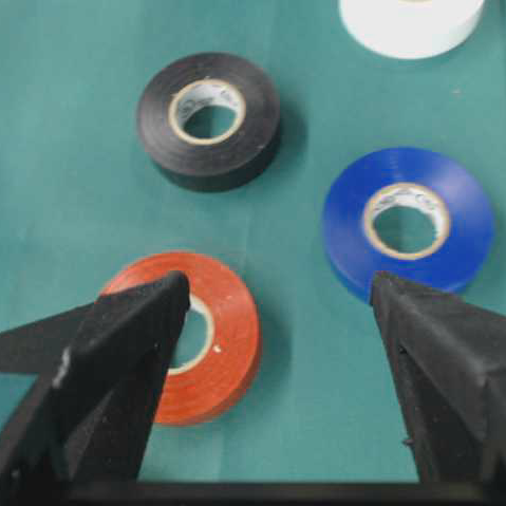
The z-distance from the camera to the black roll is 0.319 m.
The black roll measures 0.068 m across.
